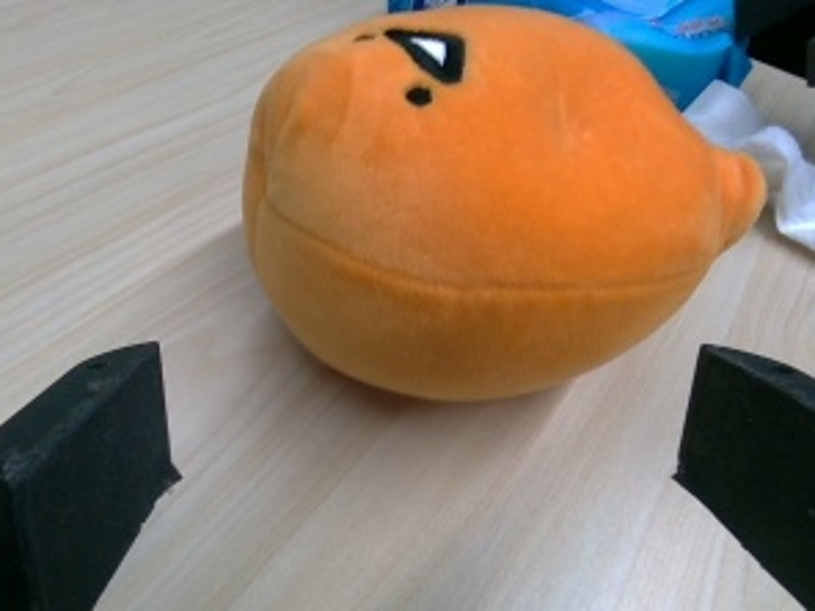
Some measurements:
Q: If this photo were flipped left-to-right, would the orange plush at (494, 207) appear to the right or left of the wipe at (722, 114)?
A: Right.
Q: On the horizontal interval spanning the centers of the orange plush at (494, 207) and the wipe at (722, 114), which end, right or left, is the wipe at (722, 114) at?
A: Right.
Q: If the gripper traveled in a straight line from the camera to each object, which trip would be longer, the orange plush at (494, 207) or the wipe at (722, 114)?
A: The wipe.
Q: Flicking between left and right images of a stereo camera here, which would appear to jump more: the wipe at (722, 114) or the orange plush at (494, 207)?
A: The orange plush.
